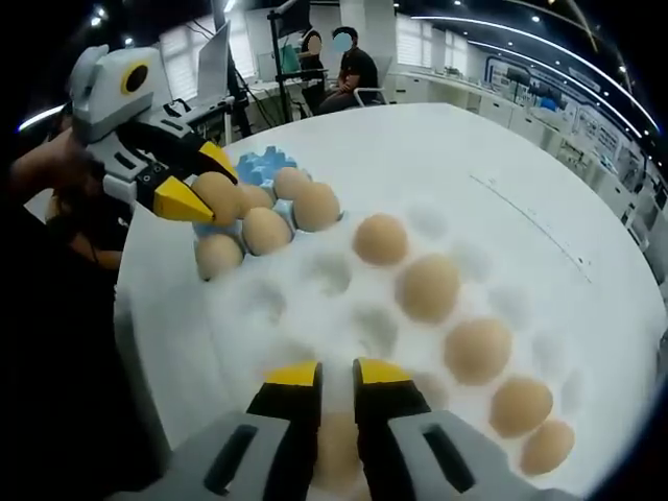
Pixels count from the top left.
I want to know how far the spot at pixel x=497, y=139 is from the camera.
About 44 cm.
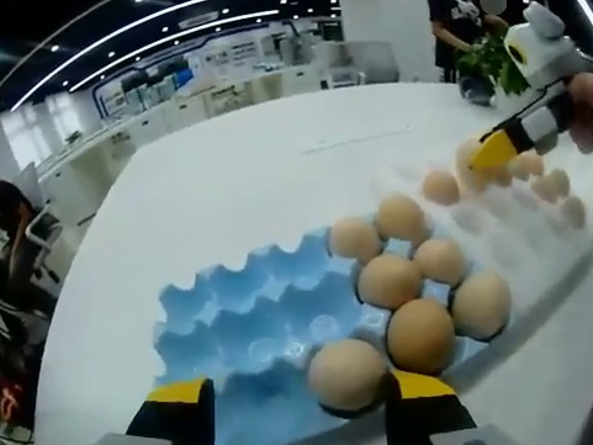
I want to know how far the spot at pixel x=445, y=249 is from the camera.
About 16 cm.
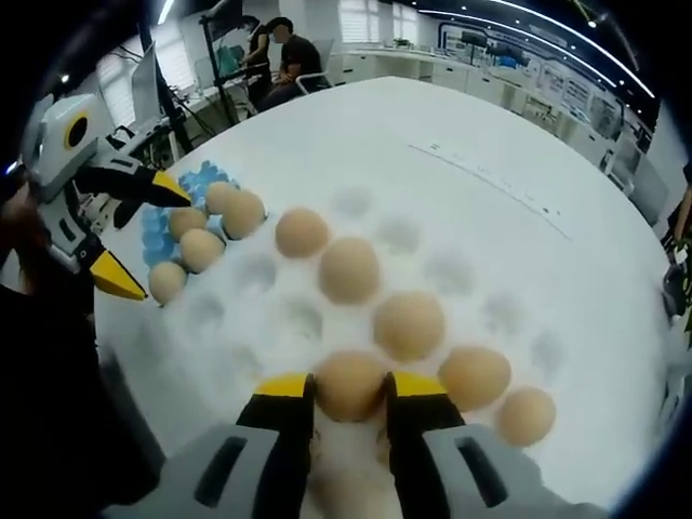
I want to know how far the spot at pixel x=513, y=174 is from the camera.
About 28 cm.
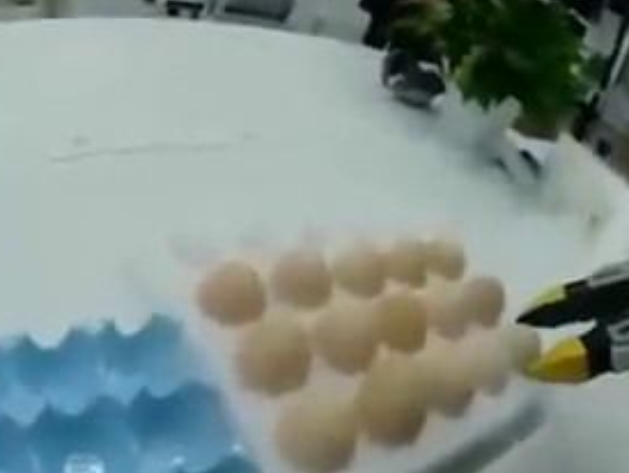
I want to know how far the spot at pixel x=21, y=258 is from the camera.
About 30 cm.
